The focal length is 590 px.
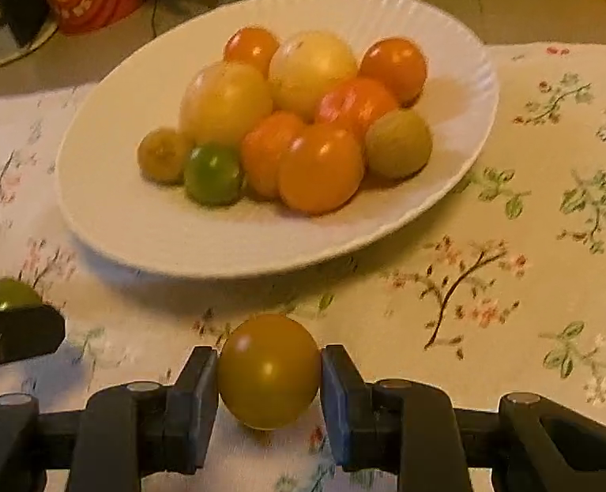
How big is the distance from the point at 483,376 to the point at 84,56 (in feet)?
3.925

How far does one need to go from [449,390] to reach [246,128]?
0.146 m

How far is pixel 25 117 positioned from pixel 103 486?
15.36 inches

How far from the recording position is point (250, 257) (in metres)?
0.208

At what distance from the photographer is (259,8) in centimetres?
32.7

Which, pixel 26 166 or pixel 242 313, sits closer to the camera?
pixel 242 313

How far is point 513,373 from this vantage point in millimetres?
191

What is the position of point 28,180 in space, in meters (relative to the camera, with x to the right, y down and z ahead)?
(-0.168, -0.040, 0.333)

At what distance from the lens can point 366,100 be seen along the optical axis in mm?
238

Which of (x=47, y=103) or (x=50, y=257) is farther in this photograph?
(x=47, y=103)

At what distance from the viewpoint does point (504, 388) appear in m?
0.188

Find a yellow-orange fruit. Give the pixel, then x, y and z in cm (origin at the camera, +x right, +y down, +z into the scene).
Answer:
(269, 372), at (-0.8, 2.9, 13.4)

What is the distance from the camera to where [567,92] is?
0.276 meters

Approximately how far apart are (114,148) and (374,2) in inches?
6.37

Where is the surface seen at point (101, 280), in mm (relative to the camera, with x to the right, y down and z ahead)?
(-94, 17, 264)

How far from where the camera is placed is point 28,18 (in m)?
1.221

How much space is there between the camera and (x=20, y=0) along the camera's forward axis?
3.836 feet

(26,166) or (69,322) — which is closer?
(69,322)
